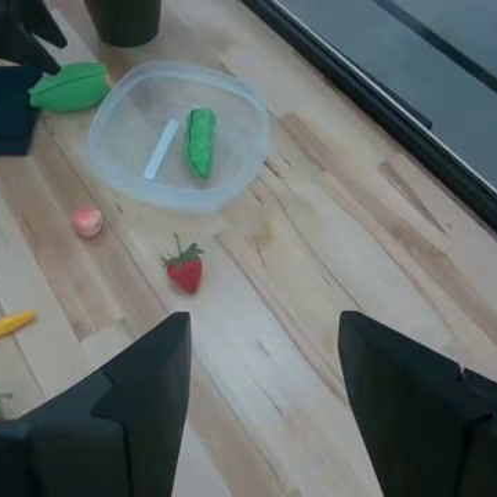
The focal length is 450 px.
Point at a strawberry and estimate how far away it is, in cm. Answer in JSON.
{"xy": [184, 267], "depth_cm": 39.9}
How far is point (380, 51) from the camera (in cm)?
202.6
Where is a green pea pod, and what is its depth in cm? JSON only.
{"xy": [202, 118], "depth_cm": 47.6}
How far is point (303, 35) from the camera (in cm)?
58.0
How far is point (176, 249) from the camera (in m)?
0.438
